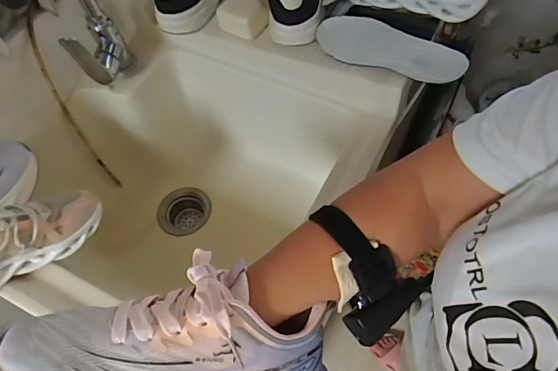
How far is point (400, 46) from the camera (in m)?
0.595
